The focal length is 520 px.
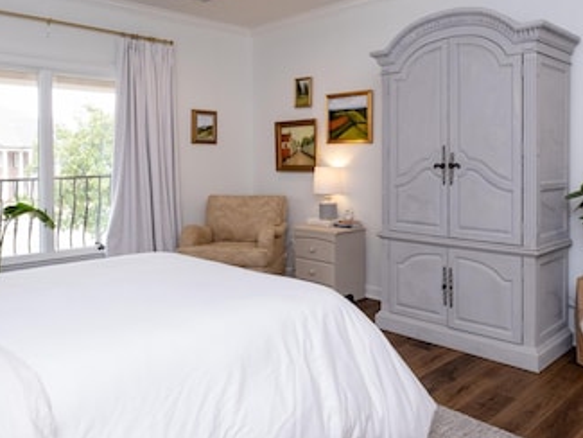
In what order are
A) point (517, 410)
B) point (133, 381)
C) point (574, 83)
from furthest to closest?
point (574, 83), point (517, 410), point (133, 381)

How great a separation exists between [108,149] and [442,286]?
3.18 metres

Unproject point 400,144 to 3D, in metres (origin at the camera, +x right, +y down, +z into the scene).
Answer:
(0.80, -0.55, 3.69)

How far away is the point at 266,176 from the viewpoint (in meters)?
5.66

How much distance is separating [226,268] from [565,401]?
1.91 m

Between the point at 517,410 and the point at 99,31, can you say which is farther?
the point at 99,31

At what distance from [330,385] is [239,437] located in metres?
0.37

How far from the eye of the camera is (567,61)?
3.21m

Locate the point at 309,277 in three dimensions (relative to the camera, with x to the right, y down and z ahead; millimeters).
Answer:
(175, 503, 4710)

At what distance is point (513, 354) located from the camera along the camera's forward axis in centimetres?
318

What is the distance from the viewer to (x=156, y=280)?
2.42m

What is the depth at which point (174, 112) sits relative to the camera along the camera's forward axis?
5.07 meters

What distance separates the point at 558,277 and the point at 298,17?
11.2 feet

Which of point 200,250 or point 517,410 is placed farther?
point 200,250

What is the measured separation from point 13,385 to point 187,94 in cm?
421

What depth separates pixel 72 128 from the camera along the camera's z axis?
4664mm

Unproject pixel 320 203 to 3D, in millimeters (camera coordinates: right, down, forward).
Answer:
(285, -158, 4942)

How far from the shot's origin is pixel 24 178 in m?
4.49

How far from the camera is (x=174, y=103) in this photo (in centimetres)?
506

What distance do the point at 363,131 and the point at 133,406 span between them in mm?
3524

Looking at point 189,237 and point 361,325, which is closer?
point 361,325

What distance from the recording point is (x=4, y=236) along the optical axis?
440 centimetres

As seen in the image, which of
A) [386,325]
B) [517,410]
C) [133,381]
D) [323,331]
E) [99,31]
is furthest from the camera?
[99,31]
